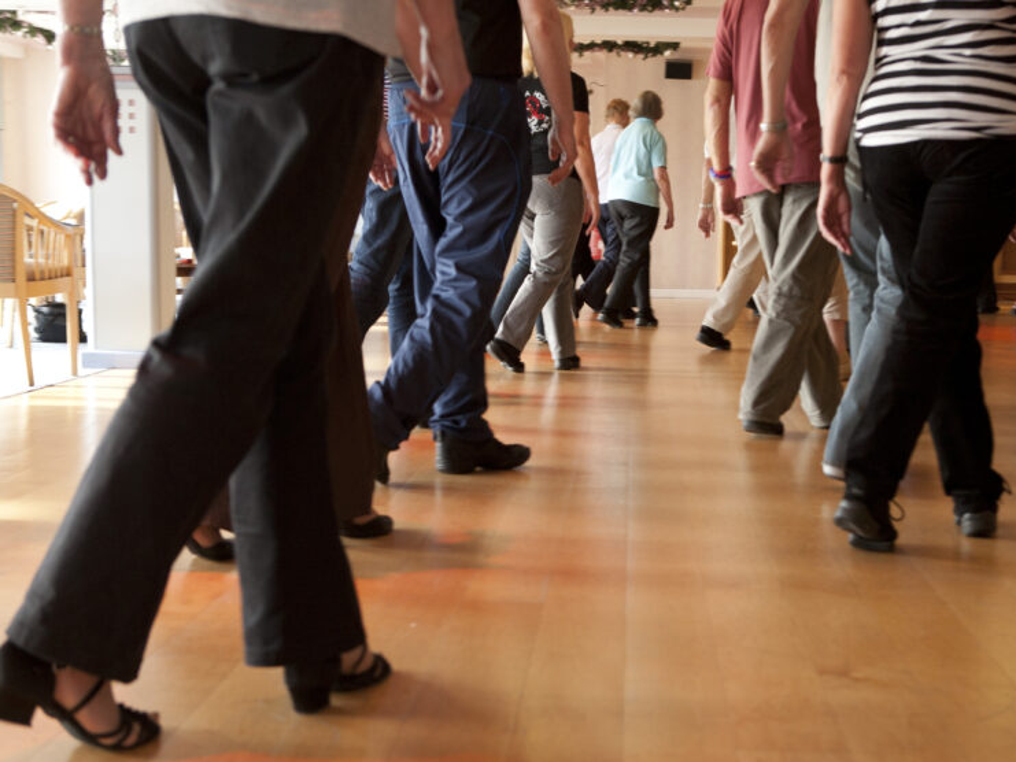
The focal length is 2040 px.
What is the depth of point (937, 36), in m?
4.499
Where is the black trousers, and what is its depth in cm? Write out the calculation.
Location: (937, 310)
Edge pixels: (885, 502), (956, 140)
Apparent size = sqrt((956 - 885)**2 + (502 - 140)**2) = 369 px
True size ~ 83.3 cm
Depth = focal length * true size / apparent size = 2040 * 83.3 / 369 = 460.5 cm
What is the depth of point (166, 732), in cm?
358.6
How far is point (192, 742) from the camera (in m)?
3.551
